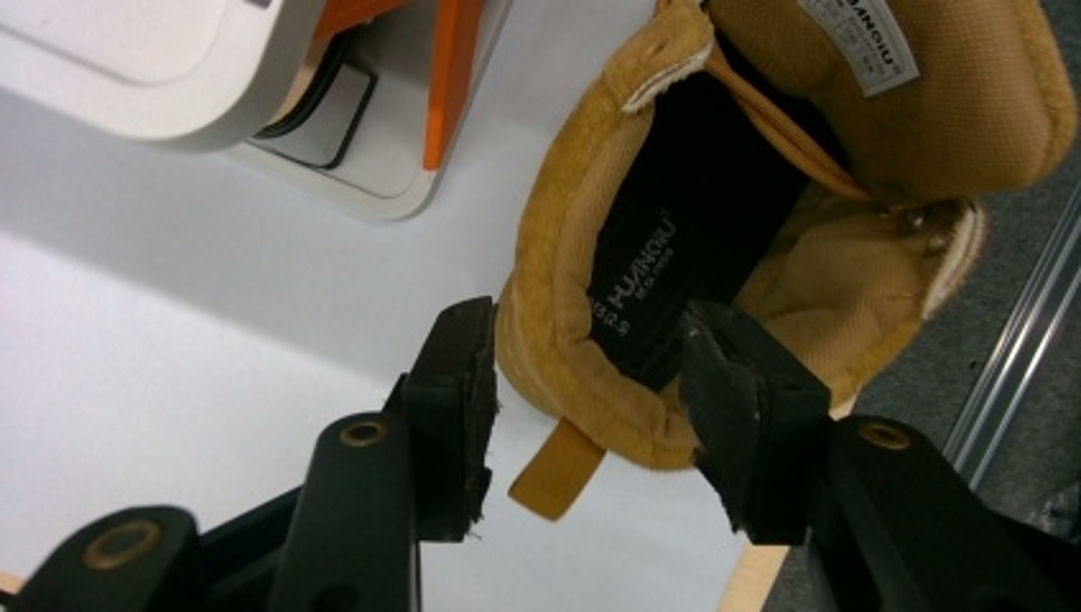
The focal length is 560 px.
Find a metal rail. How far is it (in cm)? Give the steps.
Position in the image: (1021, 345)
Edge pixels: (1007, 324), (1048, 345)
Span in pixels = √((1048 - 1007)² + (345 - 324)²) = 46 px
True span ≈ 7.8 cm
Distance = focal length · true span / span in pixels = 560 · 7.8 / 46 = 95.0 cm
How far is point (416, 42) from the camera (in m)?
0.254
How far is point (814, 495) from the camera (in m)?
0.071
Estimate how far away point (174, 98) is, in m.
0.104
